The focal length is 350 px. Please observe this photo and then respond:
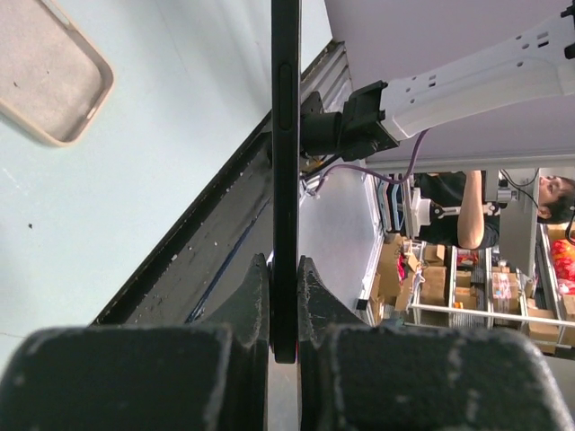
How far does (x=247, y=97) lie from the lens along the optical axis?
42.2 cm

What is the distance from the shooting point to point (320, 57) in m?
0.635

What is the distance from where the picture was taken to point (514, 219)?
1.039 m

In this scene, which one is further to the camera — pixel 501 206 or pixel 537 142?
pixel 501 206

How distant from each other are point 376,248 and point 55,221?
91.9 centimetres

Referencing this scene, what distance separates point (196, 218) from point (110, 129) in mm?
115

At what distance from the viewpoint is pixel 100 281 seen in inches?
9.97

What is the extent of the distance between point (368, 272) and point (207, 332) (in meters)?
0.958

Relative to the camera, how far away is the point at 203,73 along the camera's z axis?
35.1 cm

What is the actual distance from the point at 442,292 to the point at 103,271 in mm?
4832

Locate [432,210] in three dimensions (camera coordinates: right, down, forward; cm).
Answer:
(64.8, -3.5, 159.8)

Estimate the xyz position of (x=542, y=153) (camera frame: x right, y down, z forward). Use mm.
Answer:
(533, -136, 736)

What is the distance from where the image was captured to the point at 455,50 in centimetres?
66.6

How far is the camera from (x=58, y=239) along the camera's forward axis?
0.744ft

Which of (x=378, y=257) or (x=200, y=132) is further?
(x=378, y=257)

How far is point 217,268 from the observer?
14.69 inches

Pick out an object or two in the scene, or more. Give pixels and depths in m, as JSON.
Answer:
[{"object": "phone", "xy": [286, 135], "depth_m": 0.103}]
